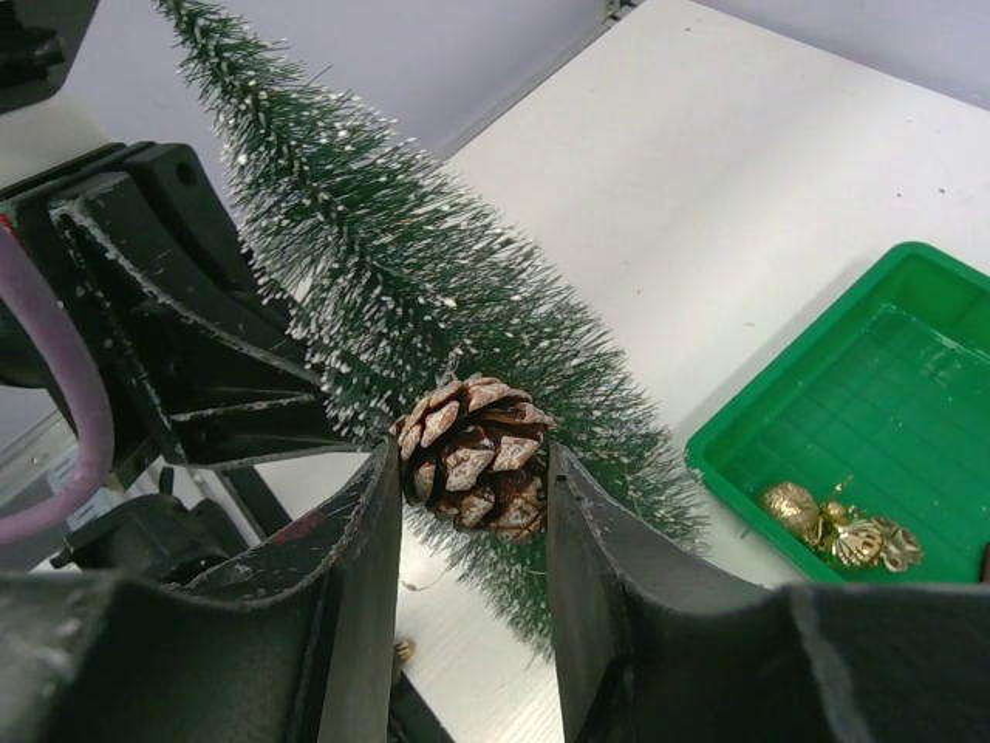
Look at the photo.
Question: Determine where the tree lies with respect to the gripper's fingertips, reporting x, y, z in metres with camera axes x forward, y left, z up.
Answer: (0.018, 0.019, 0.047)

Question: Can you work out the 3D position of the brown pine cone relative to the camera? Please use x forward, y left, z up and give the numbers in metres.
Answer: (0.135, 0.005, -0.013)

